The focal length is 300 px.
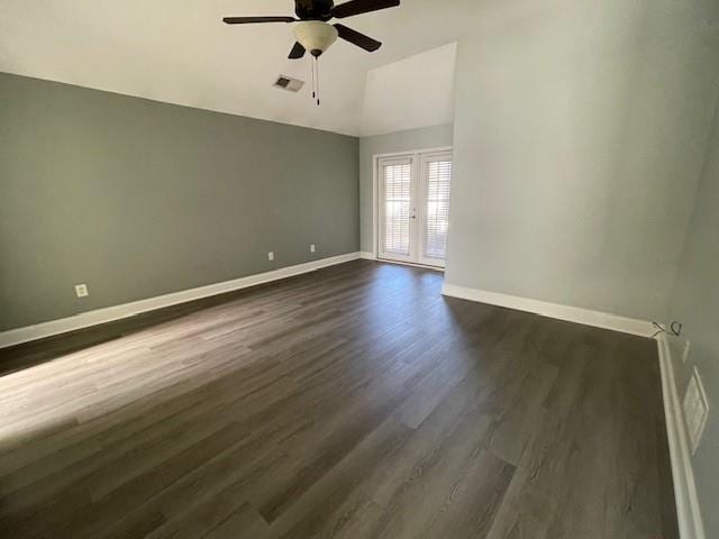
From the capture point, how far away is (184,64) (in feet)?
10.4

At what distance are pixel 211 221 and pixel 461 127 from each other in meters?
3.36

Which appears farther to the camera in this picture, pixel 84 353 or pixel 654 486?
pixel 84 353

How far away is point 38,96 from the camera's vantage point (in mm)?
2760

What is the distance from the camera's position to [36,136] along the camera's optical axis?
9.13 feet

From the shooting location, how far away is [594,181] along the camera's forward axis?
2.85m

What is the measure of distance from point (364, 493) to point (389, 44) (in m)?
4.33

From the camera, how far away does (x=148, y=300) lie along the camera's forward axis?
3.63m

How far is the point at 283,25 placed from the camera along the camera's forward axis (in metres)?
3.02

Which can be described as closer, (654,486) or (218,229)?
(654,486)

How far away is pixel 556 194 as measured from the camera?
3041 millimetres

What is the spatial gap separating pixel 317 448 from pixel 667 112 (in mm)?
3666

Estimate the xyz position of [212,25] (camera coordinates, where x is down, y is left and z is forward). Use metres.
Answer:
(-2.28, 1.37, 2.83)

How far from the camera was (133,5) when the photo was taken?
8.06 ft

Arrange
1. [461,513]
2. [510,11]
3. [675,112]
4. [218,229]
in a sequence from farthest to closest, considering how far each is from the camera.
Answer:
1. [218,229]
2. [510,11]
3. [675,112]
4. [461,513]

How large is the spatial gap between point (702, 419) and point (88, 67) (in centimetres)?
500

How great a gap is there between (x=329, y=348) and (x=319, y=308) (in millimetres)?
1027

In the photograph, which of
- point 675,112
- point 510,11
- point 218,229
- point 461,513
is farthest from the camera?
point 218,229

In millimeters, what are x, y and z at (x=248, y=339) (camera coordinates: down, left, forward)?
(655, 1033, 2832)

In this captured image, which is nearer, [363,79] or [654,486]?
[654,486]

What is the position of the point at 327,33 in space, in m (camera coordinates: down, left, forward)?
(-1.60, 0.22, 2.05)

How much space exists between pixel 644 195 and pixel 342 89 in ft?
12.6

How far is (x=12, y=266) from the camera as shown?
2.77m
